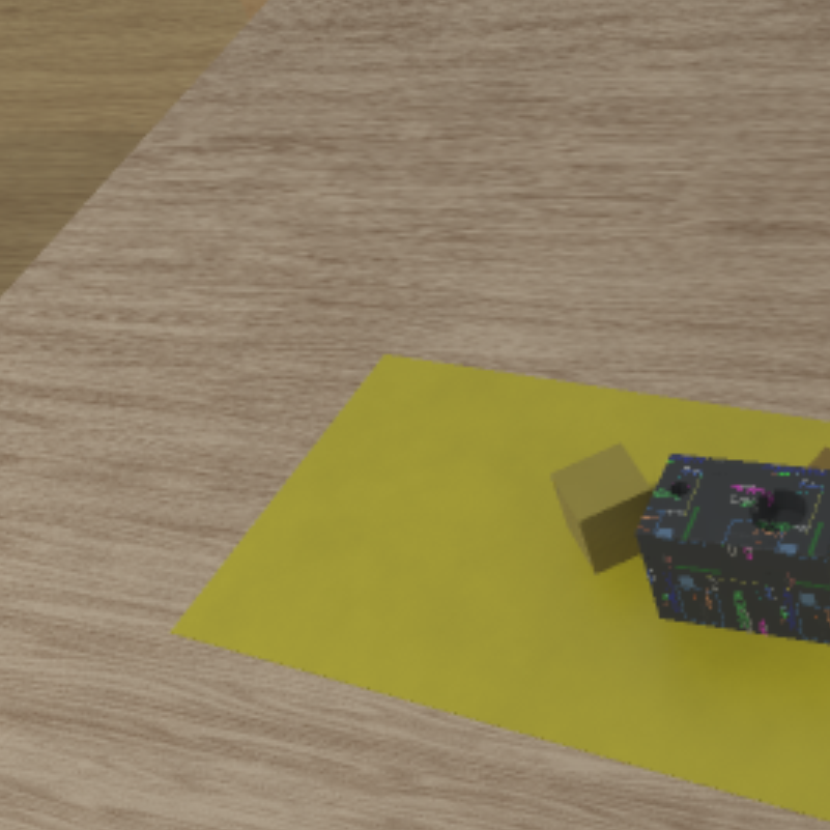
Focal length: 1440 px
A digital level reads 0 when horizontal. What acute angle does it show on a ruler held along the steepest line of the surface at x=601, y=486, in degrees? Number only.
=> 0
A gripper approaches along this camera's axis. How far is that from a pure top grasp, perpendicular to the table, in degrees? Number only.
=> 52
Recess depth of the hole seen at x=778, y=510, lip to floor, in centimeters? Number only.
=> 1.7
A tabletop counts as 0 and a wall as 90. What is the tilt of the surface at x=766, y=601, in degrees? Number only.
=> 90
